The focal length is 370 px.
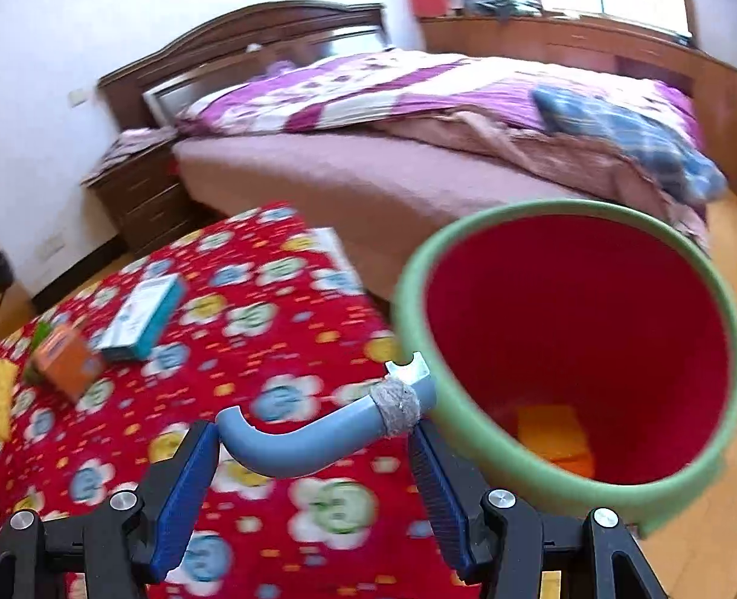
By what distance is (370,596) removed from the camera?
0.379 ft

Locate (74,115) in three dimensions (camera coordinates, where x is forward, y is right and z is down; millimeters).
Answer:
(1288, -1438, -999)

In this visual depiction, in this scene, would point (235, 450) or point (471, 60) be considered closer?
point (235, 450)

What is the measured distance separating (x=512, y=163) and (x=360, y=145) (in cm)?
39.9

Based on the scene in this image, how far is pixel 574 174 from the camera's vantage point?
1.675 feet

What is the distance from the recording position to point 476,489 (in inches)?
3.07

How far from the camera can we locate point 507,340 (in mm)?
339

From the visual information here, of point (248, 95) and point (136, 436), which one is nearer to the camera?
point (136, 436)

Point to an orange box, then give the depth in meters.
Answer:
[68,364], 0.219 meters

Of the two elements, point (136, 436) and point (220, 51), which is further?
point (220, 51)

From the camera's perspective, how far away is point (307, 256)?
0.311 m

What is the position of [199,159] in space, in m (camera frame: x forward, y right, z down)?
(1.309, -0.651, -0.575)

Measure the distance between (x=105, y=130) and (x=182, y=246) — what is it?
1763 millimetres

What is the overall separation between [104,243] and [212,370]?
1.989 meters

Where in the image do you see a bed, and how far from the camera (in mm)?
(446,146), 746 mm

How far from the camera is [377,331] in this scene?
0.753 feet

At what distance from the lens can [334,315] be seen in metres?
0.245

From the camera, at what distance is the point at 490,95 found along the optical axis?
36.25 inches

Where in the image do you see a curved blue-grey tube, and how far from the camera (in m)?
[325, 436], 0.101 m

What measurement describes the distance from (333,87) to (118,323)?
1.546 m
